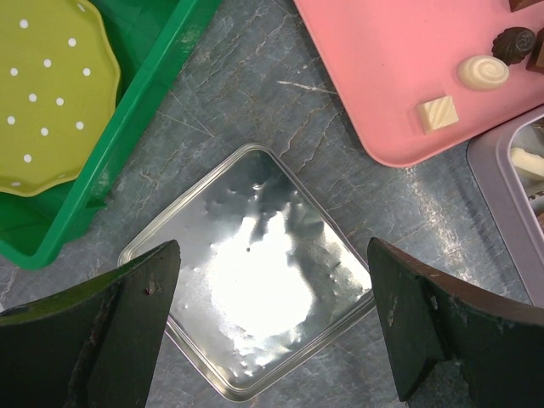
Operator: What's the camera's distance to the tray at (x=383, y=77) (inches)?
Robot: ~11.2in.
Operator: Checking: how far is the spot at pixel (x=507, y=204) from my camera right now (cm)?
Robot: ~25.6cm.
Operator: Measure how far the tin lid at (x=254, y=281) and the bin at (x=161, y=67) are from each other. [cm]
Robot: ~19.6cm.
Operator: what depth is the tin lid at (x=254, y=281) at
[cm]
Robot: ~31.0cm.
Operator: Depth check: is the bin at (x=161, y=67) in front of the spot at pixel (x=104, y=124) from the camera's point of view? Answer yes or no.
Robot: Yes.
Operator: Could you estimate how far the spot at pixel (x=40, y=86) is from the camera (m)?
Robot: ~0.299m.
